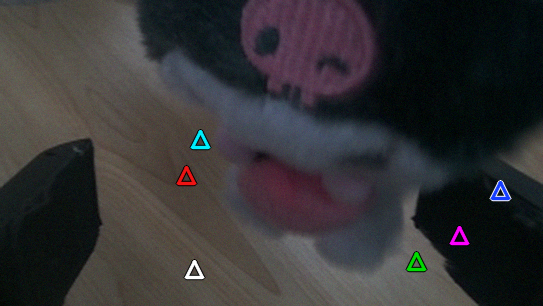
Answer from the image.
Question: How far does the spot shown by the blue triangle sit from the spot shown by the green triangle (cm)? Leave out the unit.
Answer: 14.7

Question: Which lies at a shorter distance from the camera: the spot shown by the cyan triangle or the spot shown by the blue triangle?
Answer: spot shown by the blue triangle

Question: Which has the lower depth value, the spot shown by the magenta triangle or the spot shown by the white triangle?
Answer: spot shown by the magenta triangle

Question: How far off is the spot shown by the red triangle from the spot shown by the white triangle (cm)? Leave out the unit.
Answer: 4.4

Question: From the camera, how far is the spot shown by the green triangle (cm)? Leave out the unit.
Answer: 21.6

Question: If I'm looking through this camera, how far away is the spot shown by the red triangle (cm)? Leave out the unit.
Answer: 19.2

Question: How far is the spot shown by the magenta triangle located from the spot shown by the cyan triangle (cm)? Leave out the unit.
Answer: 13.0

